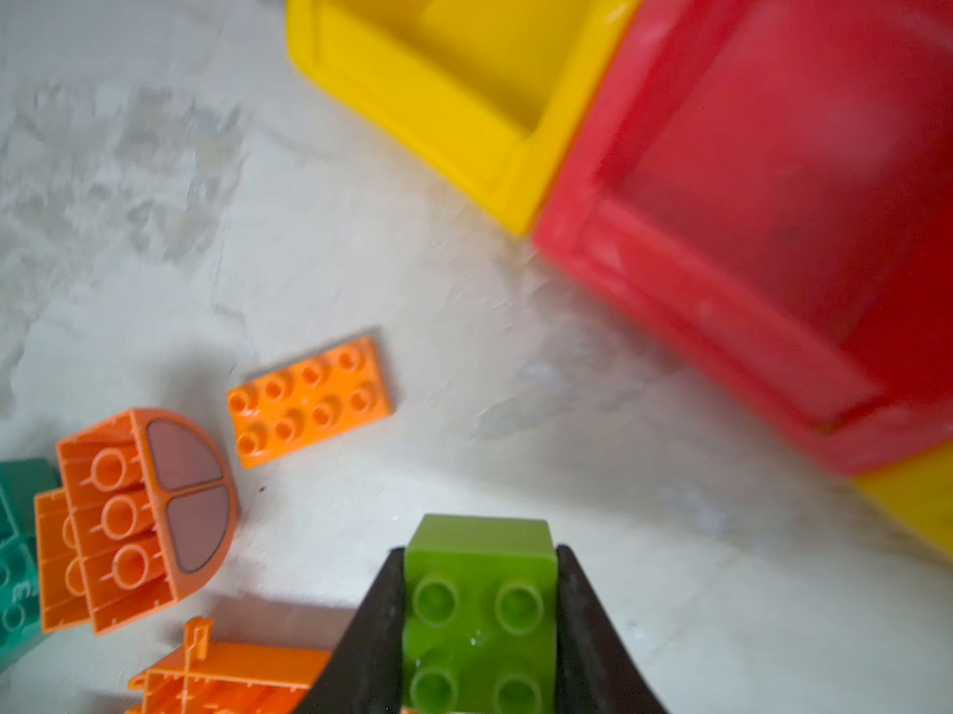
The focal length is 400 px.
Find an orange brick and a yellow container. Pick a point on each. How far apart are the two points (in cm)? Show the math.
Orange brick: pixel (319, 397), depth ≈ 16.2 cm
Yellow container: pixel (419, 75), depth ≈ 13.6 cm
Gap across the image ≈ 11.4 cm
Depth gap = 16.2 - 13.6 = 2.6 cm
Total distance = √(gap across the image² + depth gap²) = √(11.4² + 2.6²) = 11.7 cm
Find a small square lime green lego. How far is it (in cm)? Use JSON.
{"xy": [478, 643], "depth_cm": 7.8}
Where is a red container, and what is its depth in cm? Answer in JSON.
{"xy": [803, 199], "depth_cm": 15.6}
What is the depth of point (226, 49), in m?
0.20
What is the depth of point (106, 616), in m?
0.14
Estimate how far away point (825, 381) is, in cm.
11.2
